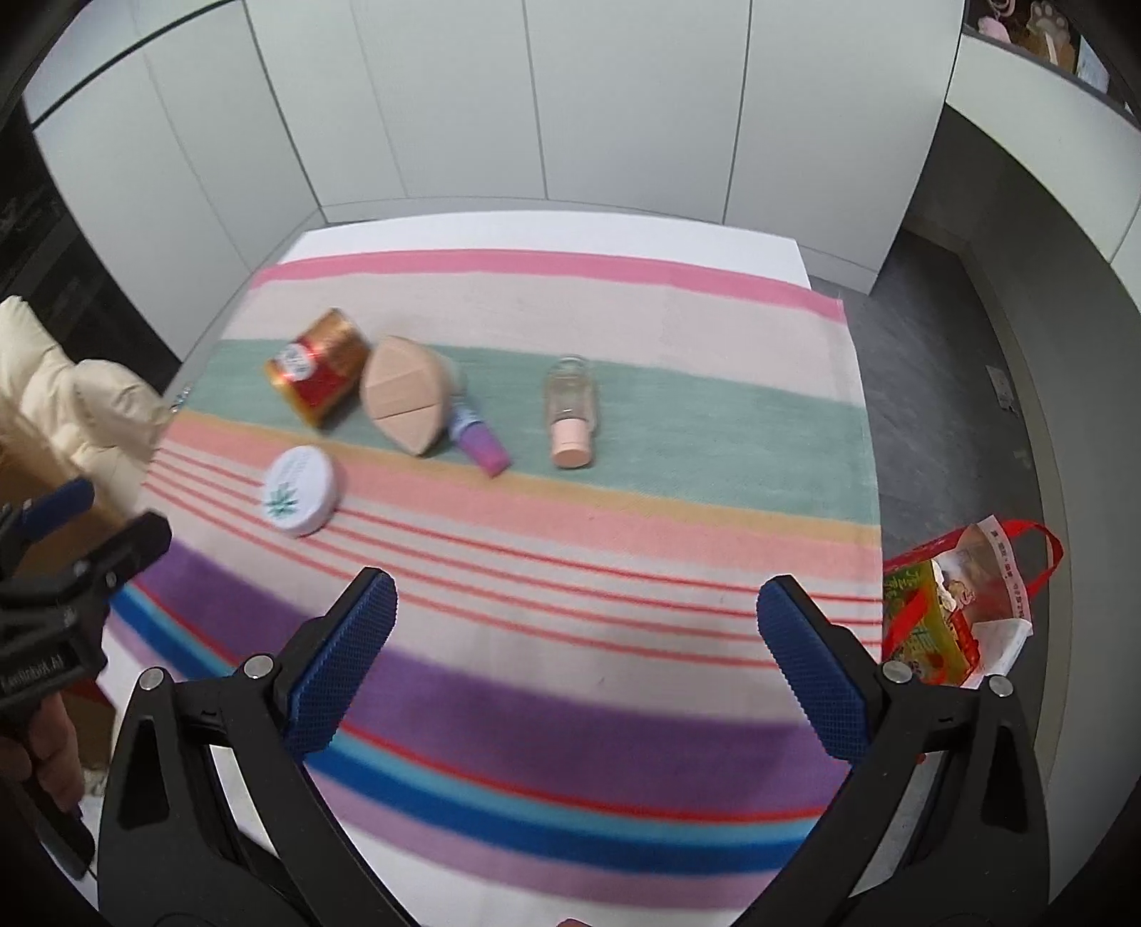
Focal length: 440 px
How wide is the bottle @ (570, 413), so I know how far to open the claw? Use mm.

27 mm

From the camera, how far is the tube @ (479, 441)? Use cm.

23.6 cm

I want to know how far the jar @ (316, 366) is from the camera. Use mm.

232 mm

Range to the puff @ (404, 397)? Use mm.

230 mm

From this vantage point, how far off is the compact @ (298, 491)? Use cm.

22.5 cm

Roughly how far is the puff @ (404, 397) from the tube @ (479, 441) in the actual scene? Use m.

0.049 m

